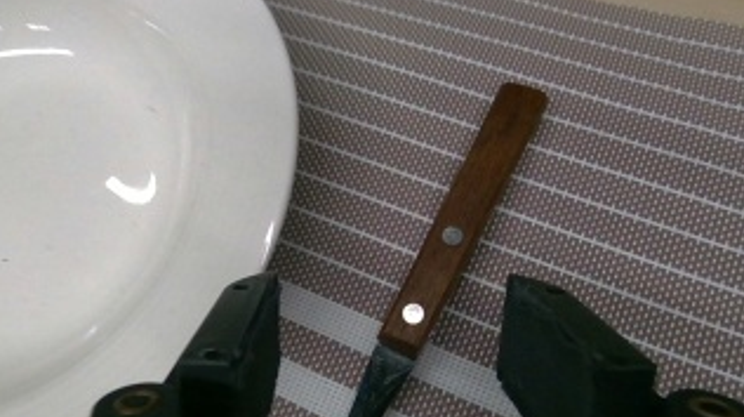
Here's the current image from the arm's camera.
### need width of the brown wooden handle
~1.5 cm

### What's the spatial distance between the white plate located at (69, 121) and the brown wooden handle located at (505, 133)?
~15.7 cm

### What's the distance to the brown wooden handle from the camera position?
~16.6 cm

